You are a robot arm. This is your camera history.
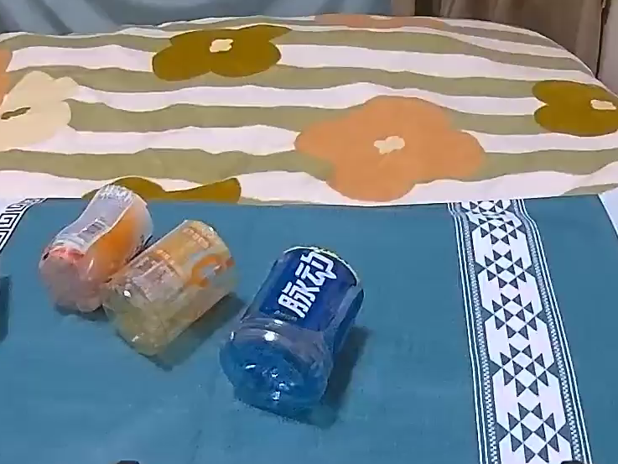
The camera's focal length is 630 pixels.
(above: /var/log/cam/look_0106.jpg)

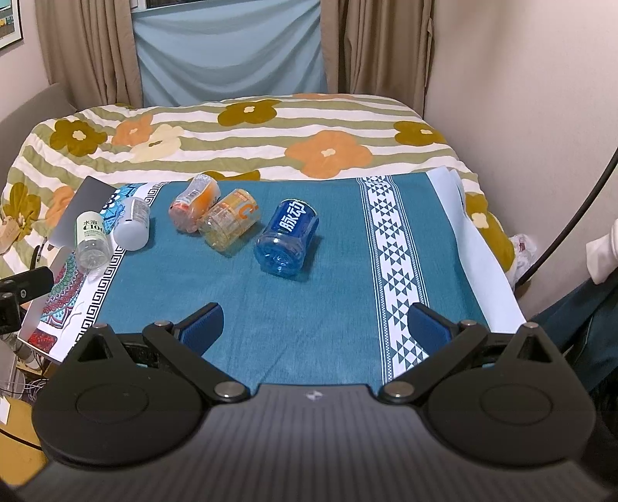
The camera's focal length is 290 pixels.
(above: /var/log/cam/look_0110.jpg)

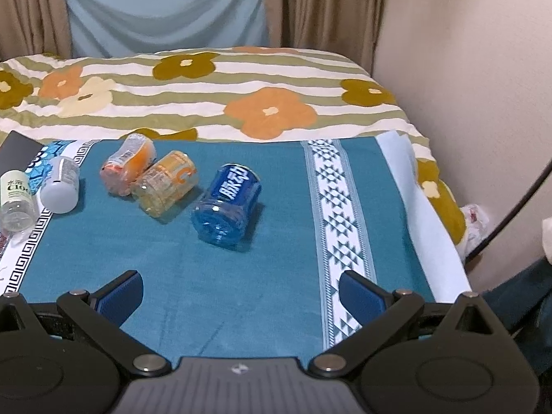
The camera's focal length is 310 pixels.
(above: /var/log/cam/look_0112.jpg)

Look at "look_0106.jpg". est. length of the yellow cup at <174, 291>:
3.7 inches
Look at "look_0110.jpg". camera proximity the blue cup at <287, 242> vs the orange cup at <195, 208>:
the blue cup
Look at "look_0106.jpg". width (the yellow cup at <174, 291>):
2.2 inches
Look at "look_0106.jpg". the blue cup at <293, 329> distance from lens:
13.4 inches
